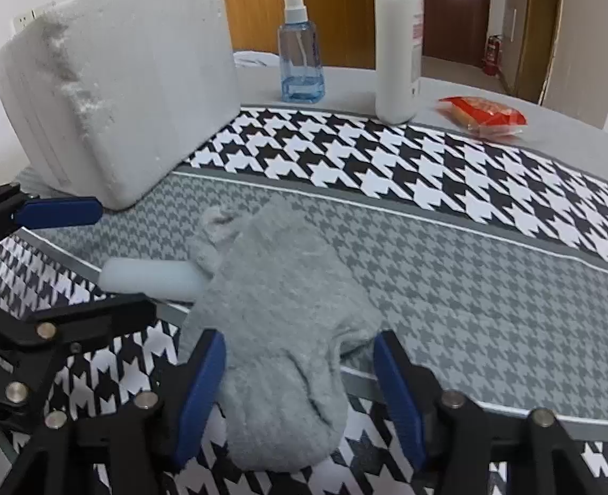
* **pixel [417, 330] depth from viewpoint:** 140 mm
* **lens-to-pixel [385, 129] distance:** 270 mm
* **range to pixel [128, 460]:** 52 mm
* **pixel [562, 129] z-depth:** 280 mm
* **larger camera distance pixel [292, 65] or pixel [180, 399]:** Pixel [292, 65]
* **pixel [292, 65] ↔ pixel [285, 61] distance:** 9 mm
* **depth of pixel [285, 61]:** 297 mm
